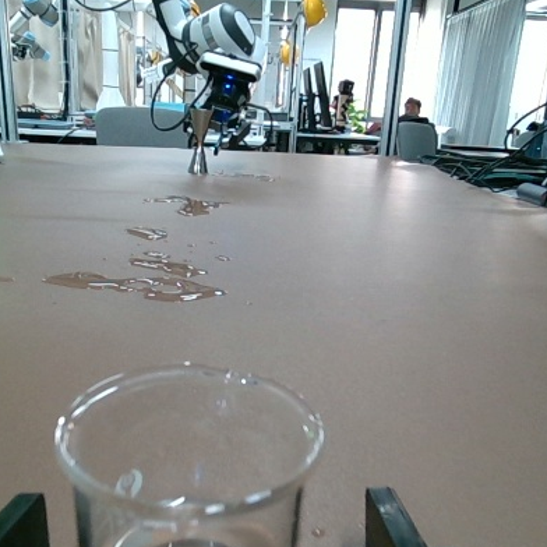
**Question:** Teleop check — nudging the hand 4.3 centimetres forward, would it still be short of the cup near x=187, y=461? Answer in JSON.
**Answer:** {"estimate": false}

